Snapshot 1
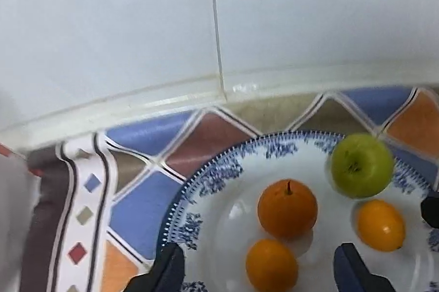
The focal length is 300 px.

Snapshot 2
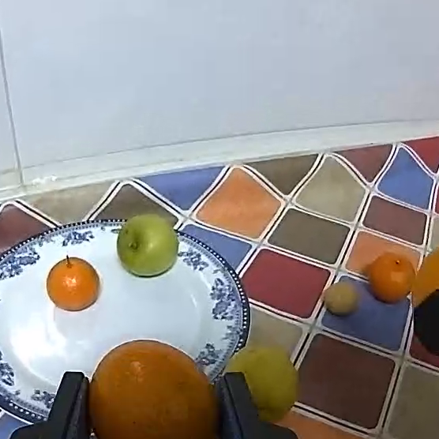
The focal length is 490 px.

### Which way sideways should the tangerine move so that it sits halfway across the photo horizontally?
right

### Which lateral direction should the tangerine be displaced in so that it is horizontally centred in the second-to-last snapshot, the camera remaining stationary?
left

